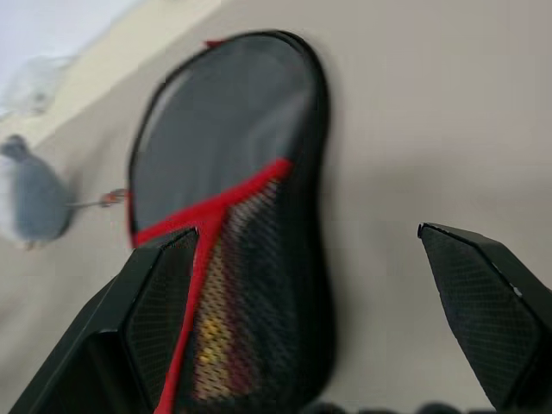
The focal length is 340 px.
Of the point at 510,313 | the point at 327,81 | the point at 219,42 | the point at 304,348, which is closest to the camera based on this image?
the point at 510,313

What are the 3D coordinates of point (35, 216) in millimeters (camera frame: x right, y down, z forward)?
(-222, 9, 317)

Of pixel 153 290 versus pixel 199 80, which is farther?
pixel 199 80

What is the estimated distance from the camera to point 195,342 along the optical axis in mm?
176

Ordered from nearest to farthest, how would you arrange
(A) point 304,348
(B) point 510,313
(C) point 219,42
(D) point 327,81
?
(B) point 510,313, (A) point 304,348, (D) point 327,81, (C) point 219,42

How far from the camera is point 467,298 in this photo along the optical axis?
0.080 meters

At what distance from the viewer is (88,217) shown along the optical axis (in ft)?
1.034

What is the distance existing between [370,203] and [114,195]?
0.769 ft

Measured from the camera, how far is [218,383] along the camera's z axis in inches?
6.33

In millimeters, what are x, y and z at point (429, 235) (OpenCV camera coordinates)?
(47, 9, 100)

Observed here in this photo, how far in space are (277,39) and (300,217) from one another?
0.148 meters

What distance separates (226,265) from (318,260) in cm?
4.9

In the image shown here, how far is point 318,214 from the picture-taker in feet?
0.606

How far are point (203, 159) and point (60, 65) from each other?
51.2 cm

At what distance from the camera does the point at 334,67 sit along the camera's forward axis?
21.8 cm

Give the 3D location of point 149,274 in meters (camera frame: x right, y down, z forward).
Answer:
(-0.025, 0.014, 0.070)

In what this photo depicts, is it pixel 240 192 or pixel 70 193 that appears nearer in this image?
pixel 240 192

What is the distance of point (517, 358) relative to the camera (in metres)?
0.064

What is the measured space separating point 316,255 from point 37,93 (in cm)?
64.7

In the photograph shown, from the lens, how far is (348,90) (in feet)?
0.673

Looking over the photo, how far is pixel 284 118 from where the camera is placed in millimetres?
215

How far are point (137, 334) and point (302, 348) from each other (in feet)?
0.325

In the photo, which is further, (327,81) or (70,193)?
(70,193)
